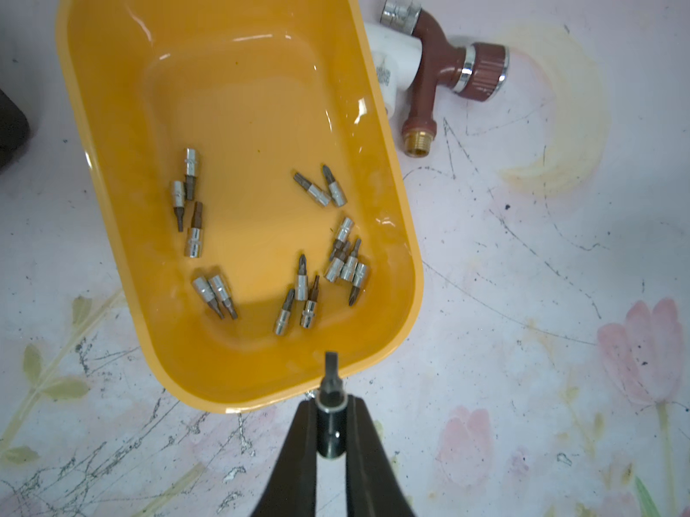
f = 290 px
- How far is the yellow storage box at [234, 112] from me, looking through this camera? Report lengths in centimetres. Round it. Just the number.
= 21
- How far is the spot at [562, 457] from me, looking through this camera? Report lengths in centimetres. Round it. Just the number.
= 29
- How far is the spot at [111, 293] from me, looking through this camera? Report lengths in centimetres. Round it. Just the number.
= 20
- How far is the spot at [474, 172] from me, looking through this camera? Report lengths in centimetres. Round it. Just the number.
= 26
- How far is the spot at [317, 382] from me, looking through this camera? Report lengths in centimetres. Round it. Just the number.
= 17
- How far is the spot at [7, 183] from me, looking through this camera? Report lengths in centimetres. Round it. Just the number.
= 19
